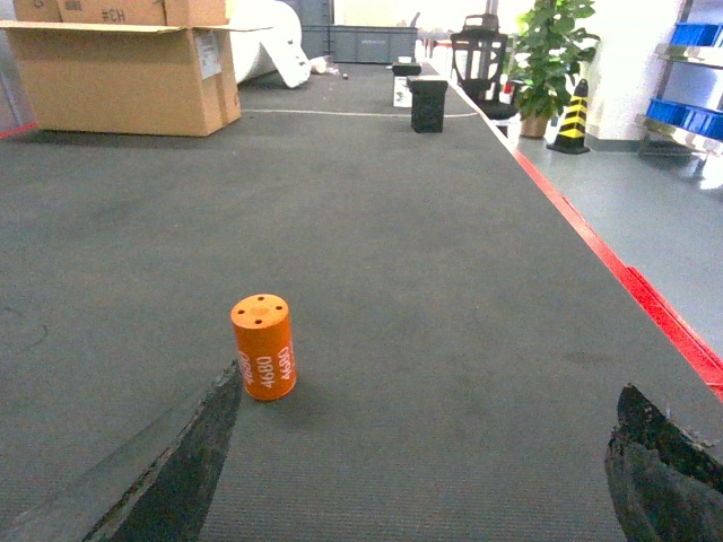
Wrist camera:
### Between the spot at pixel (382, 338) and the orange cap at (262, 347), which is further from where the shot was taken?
I think the spot at pixel (382, 338).

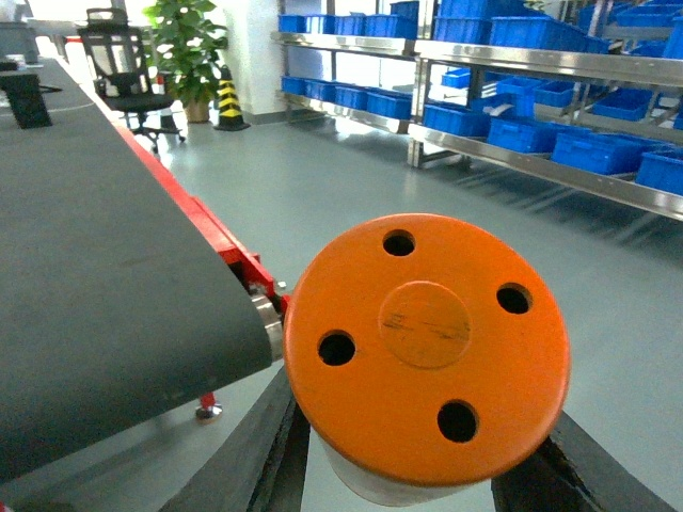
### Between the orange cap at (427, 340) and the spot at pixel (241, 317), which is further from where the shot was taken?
I think the spot at pixel (241, 317).

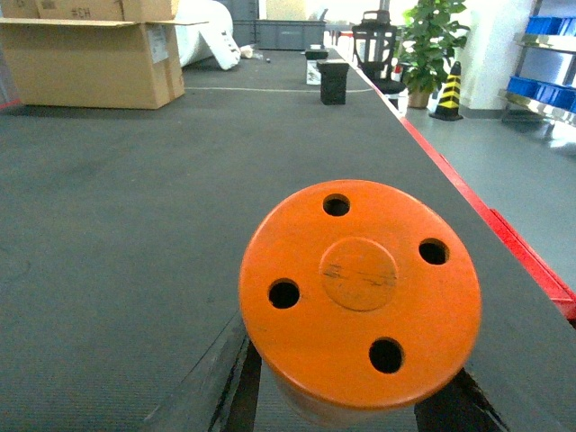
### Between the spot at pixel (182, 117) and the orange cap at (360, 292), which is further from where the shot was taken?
I think the spot at pixel (182, 117).

